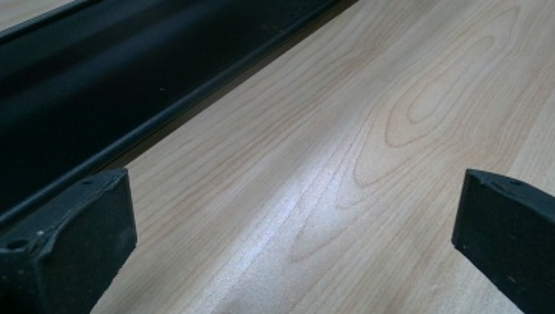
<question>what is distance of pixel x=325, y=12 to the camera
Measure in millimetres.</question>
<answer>293 millimetres</answer>
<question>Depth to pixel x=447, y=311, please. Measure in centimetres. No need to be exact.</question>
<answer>14 centimetres</answer>
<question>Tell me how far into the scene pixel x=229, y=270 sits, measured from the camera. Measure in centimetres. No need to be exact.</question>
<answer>15 centimetres</answer>
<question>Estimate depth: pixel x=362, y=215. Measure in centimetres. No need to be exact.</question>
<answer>17 centimetres</answer>
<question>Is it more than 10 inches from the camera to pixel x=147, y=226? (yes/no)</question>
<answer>no</answer>
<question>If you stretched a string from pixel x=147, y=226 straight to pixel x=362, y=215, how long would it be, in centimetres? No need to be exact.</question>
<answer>11 centimetres</answer>
